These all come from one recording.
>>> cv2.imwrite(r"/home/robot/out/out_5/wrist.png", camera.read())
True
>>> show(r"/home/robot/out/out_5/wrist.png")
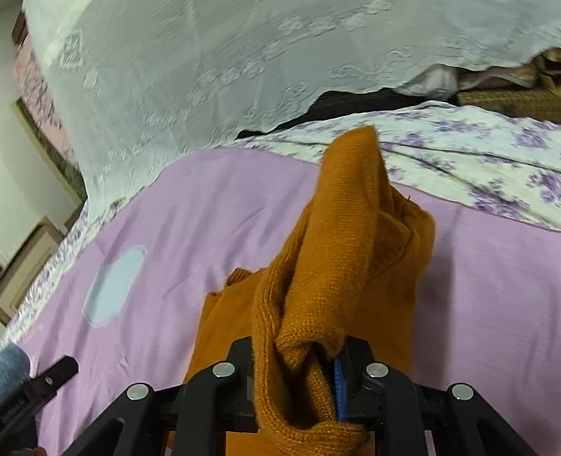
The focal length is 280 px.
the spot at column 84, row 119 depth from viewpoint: 745 mm
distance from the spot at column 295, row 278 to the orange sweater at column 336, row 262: 16 mm
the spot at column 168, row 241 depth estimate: 455 mm
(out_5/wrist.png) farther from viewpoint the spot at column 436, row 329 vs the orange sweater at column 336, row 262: the spot at column 436, row 329
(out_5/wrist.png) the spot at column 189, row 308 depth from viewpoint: 309 mm
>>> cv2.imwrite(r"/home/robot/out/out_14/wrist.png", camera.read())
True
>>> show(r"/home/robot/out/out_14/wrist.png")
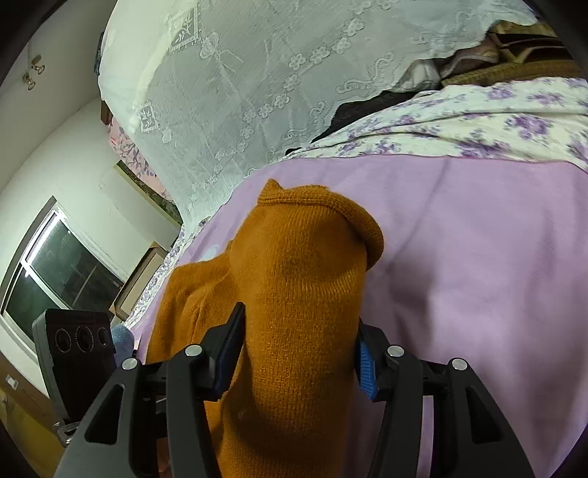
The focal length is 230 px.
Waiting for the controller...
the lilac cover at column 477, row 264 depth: 115 mm
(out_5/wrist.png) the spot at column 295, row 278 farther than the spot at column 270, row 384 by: 31 mm
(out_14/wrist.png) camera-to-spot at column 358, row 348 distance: 90 mm
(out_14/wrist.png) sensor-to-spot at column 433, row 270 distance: 142 mm
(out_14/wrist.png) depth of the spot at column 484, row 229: 125 mm
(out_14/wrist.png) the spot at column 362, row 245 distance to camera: 117 mm
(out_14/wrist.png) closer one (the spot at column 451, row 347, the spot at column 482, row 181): the spot at column 451, row 347
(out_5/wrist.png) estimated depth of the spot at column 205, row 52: 533 mm
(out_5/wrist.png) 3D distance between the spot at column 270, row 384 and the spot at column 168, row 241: 426 mm
